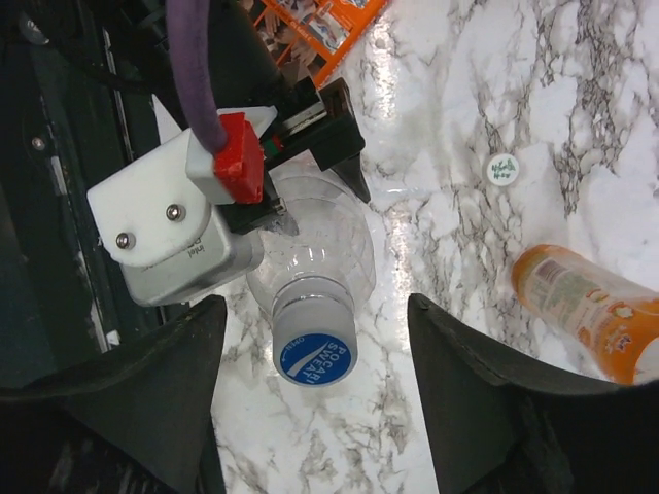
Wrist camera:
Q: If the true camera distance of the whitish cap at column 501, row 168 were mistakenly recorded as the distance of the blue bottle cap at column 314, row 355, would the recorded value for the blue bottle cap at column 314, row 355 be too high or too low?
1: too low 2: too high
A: 2
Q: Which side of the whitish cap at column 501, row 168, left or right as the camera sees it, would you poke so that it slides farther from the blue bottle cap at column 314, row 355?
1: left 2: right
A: 1
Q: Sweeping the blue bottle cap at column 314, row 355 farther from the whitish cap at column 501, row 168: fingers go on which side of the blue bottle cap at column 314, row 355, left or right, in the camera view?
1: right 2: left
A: 1
